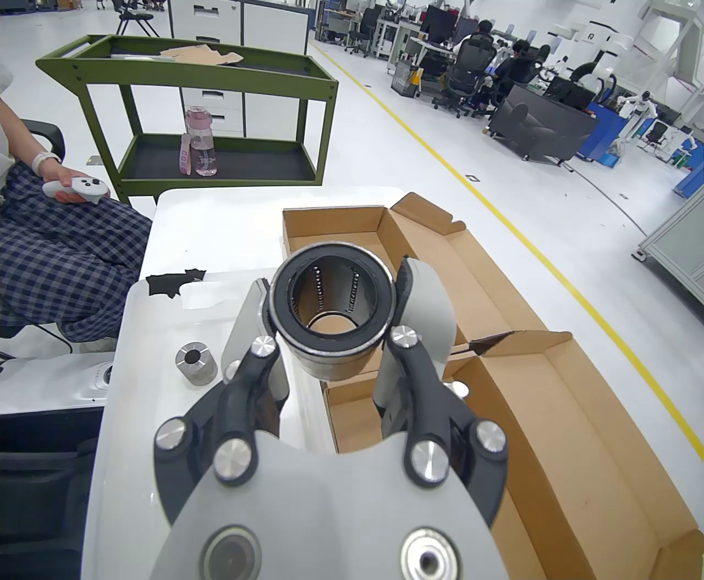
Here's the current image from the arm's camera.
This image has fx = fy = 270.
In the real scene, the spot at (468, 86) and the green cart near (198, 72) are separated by 183.0 in, point to point.
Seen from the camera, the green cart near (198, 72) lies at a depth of 24.5 in.
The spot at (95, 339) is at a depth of 23.1 in.
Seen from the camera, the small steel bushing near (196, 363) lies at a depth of 12.1 in.
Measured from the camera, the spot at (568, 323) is 55.7 in away.
